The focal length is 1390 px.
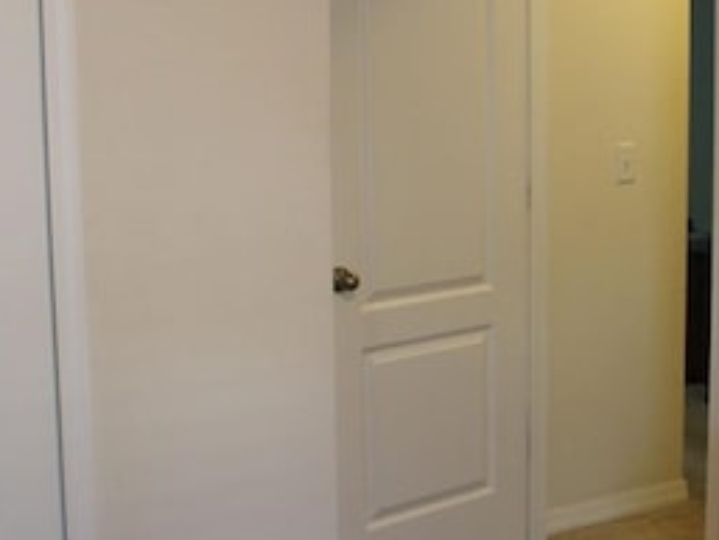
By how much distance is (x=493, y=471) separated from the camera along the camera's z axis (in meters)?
3.88

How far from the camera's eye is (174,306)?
274 cm

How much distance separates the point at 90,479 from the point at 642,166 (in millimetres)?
2165

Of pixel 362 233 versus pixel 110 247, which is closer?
pixel 110 247

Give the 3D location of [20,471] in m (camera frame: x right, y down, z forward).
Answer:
(-0.62, 0.37, 2.64)

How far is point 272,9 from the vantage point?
279 centimetres

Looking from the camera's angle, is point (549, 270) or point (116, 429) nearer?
point (116, 429)

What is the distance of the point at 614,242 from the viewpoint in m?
4.18

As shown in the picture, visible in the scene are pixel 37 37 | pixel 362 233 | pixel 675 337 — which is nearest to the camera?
pixel 37 37

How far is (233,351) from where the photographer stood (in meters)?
2.81

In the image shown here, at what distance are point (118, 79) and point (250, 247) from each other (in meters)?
0.42

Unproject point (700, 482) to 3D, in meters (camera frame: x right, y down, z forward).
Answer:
(1.15, 0.72, 4.59)

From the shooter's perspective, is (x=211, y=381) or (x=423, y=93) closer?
(x=211, y=381)

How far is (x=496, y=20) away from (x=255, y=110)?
115cm

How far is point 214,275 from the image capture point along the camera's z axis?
2.77m

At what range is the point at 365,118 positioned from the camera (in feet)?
11.5

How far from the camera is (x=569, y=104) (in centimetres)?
401

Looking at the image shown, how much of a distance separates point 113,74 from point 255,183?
1.16 feet

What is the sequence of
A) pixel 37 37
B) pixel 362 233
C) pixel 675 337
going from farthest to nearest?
pixel 675 337 > pixel 362 233 > pixel 37 37

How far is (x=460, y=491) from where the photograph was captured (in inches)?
150

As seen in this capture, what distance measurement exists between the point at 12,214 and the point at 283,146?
21.5 inches

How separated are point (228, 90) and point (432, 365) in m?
1.22

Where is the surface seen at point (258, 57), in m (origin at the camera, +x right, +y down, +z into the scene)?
(-0.19, -0.42, 2.78)
